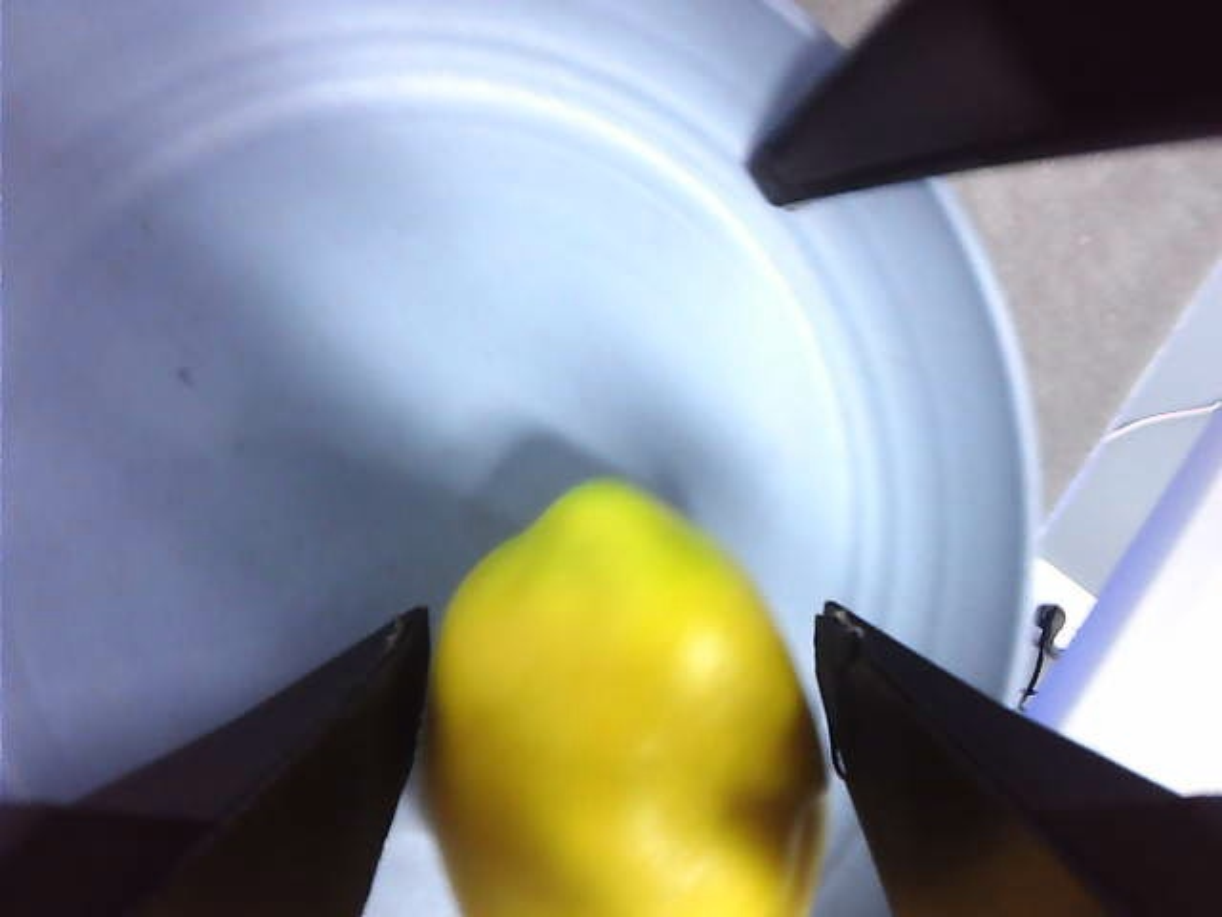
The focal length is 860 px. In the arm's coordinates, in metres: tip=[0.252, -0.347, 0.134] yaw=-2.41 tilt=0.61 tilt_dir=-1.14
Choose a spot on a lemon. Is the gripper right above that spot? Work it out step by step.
Lemon: pixel (621, 719)
Where the gripper would land: (624, 634)
Offset right in the picture ≈ -0.006 m
Offset up in the picture ≈ -0.011 m
Picture right, in the arm's axes = (cos(yaw), sin(yaw)) = (cos(-2.41), sin(-2.41)) = (-0.744, -0.668)
Picture up, in the arm's axes = (-sin(yaw), cos(yaw)) = (0.668, -0.744)
Move = offset right × picture right + offset up × picture up = -0.006 × (-0.744, -0.668) + (-0.011) × (0.668, -0.744) = (-0.003, 0.012) m
New position = tip + move = (0.252, -0.347) + (-0.003, 0.012) = (0.249, -0.335) m
Length of the move = √((-0.003)² + 0.012²) = 0.012 m
Lined up (within 0.02 m)? 0.012 < 0.02, so yes
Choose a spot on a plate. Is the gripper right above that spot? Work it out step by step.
Plate: pixel (344, 325)
Where the gripper would land: (624, 634)
Offset right in the picture ≈ -0.049 m
Offset up in the picture ≈ 0.062 m
Picture right, in the arm's axes = (cos(yaw), sin(yaw)) = (cos(-2.41), sin(-2.41)) = (-0.744, -0.668)
Picture up, in the arm's axes = (-sin(yaw), cos(yaw)) = (0.668, -0.744)
Move = offset right × picture right + offset up × picture up = -0.049 × (-0.744, -0.668) + 0.062 × (0.668, -0.744) = (0.078, -0.013) m
New position = tip + move = (0.252, -0.347) + (0.078, -0.013) = (0.330, -0.360) m
Length of the move = √(0.078² + (-0.013)²) = 0.079 m
Lined up (within 0.02 m)? 0.079 ≥ 0.02, so no
